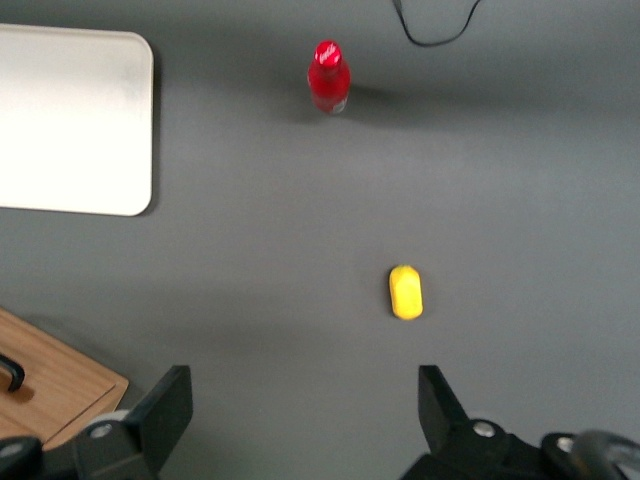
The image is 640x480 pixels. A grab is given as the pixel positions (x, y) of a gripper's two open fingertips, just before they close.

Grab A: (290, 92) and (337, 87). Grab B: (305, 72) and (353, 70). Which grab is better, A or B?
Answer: B

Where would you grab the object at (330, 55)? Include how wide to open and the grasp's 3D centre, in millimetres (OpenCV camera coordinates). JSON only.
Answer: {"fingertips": [[305, 72], [352, 69]], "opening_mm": 51, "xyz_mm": [5, -184, 417]}

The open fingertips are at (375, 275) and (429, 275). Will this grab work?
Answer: Yes

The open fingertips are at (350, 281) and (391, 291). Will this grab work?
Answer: No

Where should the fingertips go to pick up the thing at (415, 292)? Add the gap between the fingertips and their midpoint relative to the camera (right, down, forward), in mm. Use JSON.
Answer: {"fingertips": [[383, 292], [423, 288]], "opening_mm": 61, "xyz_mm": [120, 76, 587]}

